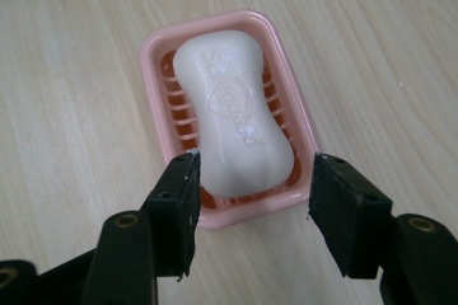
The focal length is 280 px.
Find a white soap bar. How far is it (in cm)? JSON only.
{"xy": [244, 146], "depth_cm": 13.7}
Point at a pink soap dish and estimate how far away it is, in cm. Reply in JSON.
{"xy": [224, 211], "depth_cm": 14.4}
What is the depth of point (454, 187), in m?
0.186
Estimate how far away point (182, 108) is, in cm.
15.5
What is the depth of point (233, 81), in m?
0.143
